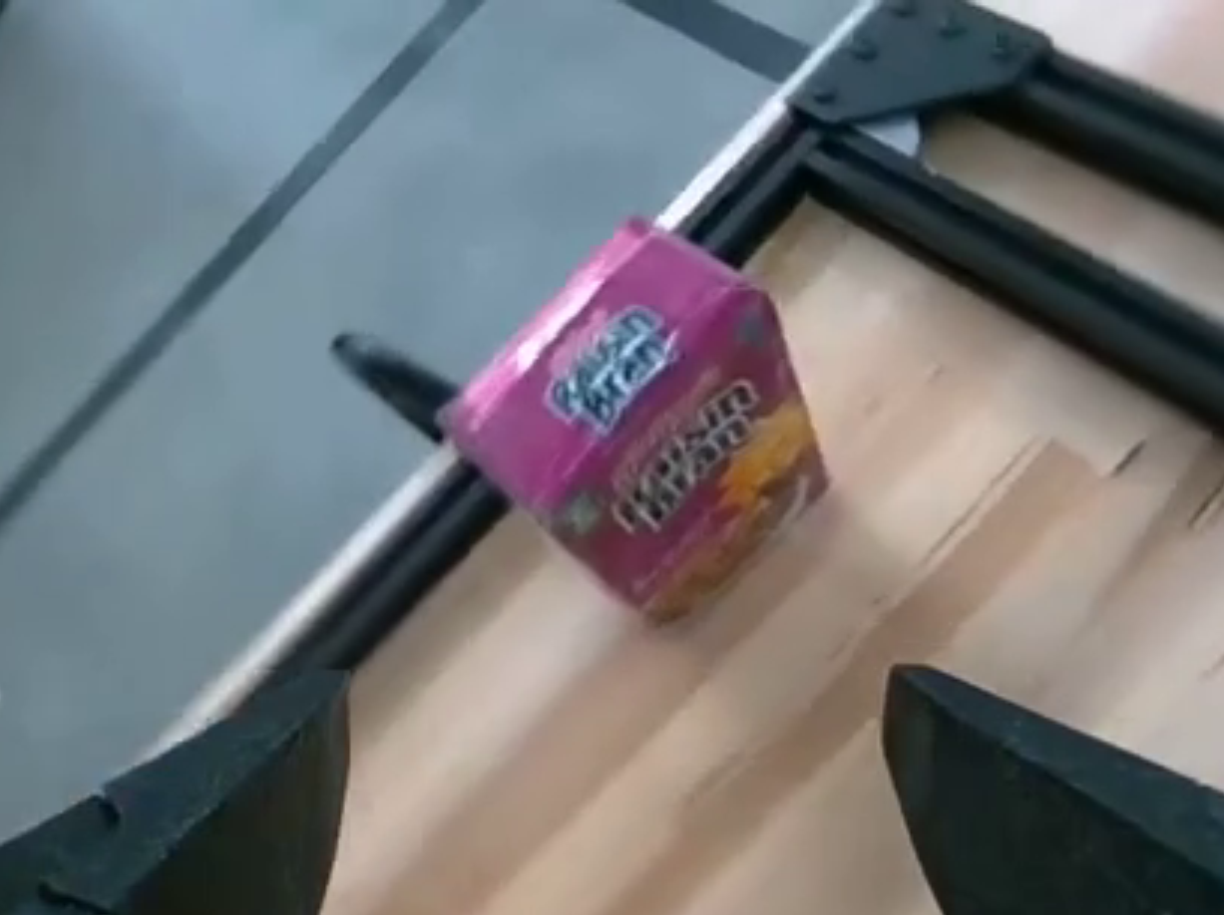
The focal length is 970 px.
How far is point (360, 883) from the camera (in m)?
0.339
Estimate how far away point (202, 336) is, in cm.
176.7
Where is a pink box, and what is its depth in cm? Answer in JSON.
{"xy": [653, 417], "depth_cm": 22.2}
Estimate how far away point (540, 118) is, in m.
1.604
